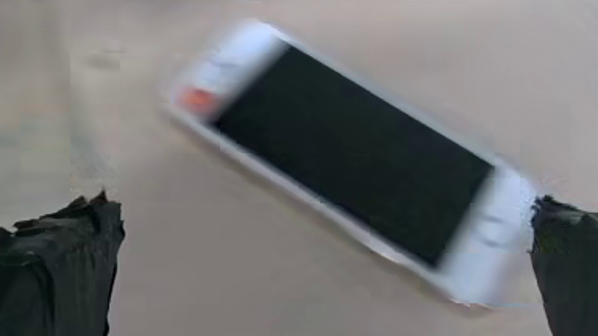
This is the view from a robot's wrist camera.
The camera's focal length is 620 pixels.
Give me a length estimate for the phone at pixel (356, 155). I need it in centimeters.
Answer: 11.9 cm
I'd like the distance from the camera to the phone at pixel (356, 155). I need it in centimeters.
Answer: 19.6 cm
